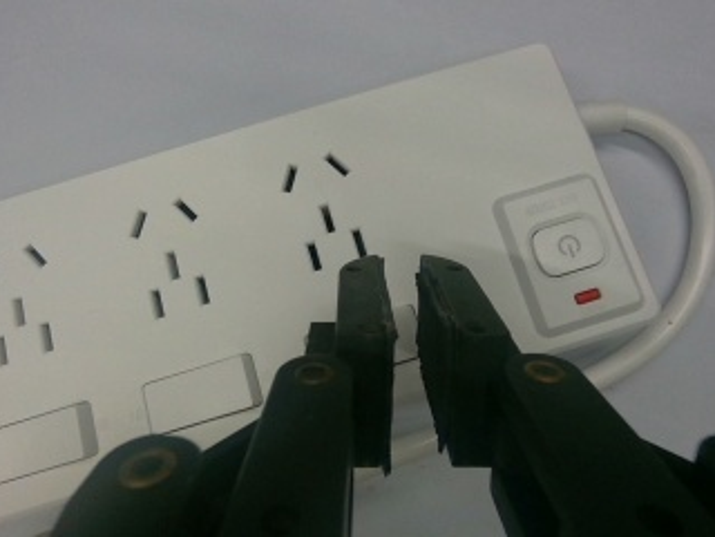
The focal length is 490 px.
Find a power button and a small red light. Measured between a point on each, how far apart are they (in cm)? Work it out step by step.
Power button: at (566, 242), depth ≈ 12.6 cm
Small red light: at (586, 296), depth ≈ 12.3 cm
Offset across the image ≈ 1.4 cm
Depth offset = 12.6 − 12.3 = 0.3 cm
Distance = √(offset across the image² + depth offset²) = √(1.4² + 0.3²) = 1.4 cm
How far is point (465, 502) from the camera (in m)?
0.14
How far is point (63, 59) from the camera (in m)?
0.17
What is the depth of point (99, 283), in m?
0.13
